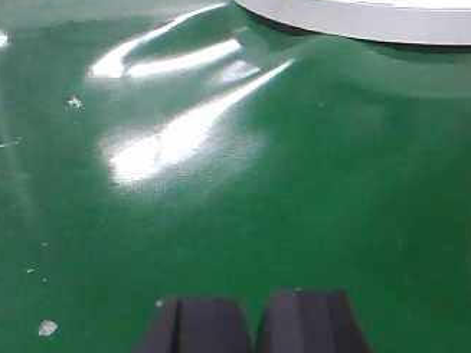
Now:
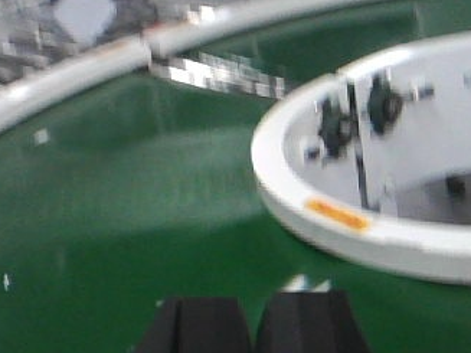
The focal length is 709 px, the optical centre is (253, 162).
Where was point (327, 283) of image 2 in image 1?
[291, 52]
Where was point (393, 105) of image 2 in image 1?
out of view
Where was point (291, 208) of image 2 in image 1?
out of view
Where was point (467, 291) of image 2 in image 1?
[440, 54]
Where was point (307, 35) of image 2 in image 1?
out of view
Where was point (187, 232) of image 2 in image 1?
[145, 19]
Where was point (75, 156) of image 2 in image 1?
out of view
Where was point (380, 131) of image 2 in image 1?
out of view
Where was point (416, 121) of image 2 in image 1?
out of view
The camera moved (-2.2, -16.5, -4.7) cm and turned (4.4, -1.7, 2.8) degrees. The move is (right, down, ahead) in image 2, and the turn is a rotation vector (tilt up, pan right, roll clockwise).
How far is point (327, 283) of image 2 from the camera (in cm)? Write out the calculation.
Same point in image 1: (291, 52)
Lens distortion: small
Corrected for the turn = (291, 52) rotated by (-4.4, 1.7, -2.8) degrees = (308, 105)
Disparity in y = 105 − 283 = -178 px
Pixels from centre = 105 − 162 = -57 px
Depth = (focal length × move down − pixels from centre × move ahead) / disparity = (709 × (-16.5) − (-57) × (-4.7)) / (-178) = (-11698.5 − 267.9) / (-178) = -11966.4 / (-178) = 67.2 cm
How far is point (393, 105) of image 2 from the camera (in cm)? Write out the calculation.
Same point in image 1: out of view, so can't triangulate
Estimated depth ≈ 109.2 cm
